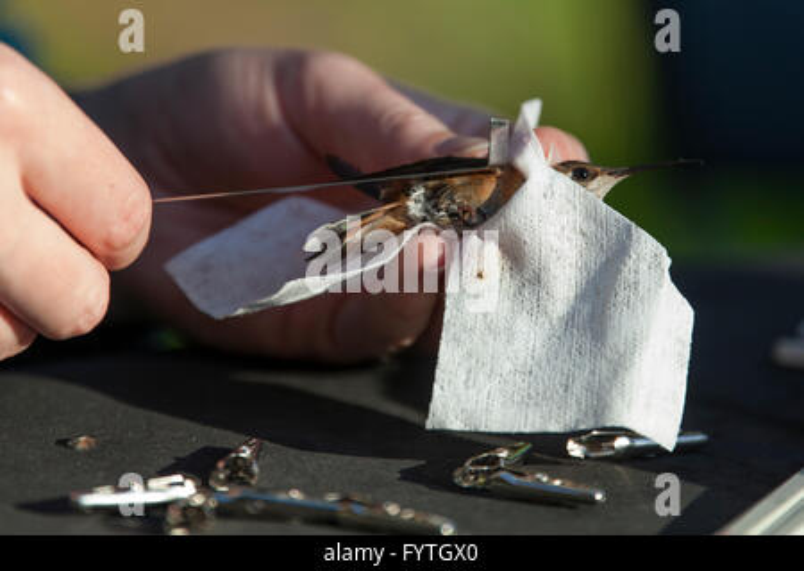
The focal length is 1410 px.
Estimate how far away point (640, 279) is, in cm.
26.9
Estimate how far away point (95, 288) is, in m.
0.293
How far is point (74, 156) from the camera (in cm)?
27.7
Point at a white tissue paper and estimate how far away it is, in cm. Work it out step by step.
Location: (520, 332)
Endpoints: (174, 257), (688, 343)
Apparent size = √((688 − 174)² + (343 − 257)²) = 521 px
Real size ≈ 10.1 cm
Depth = focal length × real size ÷ apparent size = 1410 × 10.1 ÷ 521 = 27.3 cm
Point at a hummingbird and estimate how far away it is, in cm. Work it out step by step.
Location: (454, 191)
Endpoints: (311, 234), (697, 163)
Apparent size = √((697 − 311)² + (234 − 163)²) = 392 px
Real size ≈ 8.0 cm
Depth = focal length × real size ÷ apparent size = 1410 × 8.0 ÷ 392 = 28.8 cm
